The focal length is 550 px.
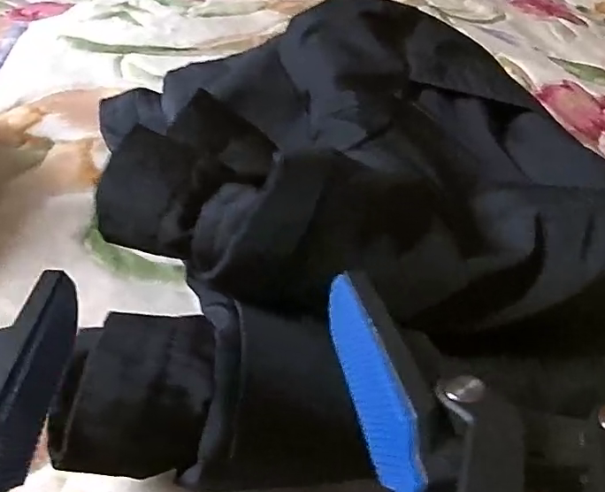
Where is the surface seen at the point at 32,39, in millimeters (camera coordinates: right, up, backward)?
(-243, 183, -428)

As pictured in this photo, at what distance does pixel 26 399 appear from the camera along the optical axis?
78 mm

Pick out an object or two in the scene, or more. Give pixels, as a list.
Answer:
- crumpled black garment (394, 174)

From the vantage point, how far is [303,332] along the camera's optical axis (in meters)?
0.154

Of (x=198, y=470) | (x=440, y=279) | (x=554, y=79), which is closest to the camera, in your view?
(x=198, y=470)

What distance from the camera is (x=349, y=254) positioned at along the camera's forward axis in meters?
0.162

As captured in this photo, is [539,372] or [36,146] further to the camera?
[36,146]

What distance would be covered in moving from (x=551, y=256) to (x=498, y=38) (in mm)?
489

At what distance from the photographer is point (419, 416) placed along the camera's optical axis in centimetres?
7.8

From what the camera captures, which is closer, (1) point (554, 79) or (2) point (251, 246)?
(2) point (251, 246)

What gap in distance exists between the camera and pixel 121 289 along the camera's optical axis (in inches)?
9.05

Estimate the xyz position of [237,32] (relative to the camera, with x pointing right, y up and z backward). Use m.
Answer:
(-0.058, 0.199, -0.483)

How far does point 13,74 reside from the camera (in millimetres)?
371

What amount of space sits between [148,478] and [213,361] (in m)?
0.048

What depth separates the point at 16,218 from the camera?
25.1cm

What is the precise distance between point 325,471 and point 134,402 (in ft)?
0.190

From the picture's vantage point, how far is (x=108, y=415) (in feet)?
0.436

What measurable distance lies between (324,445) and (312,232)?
0.199 ft
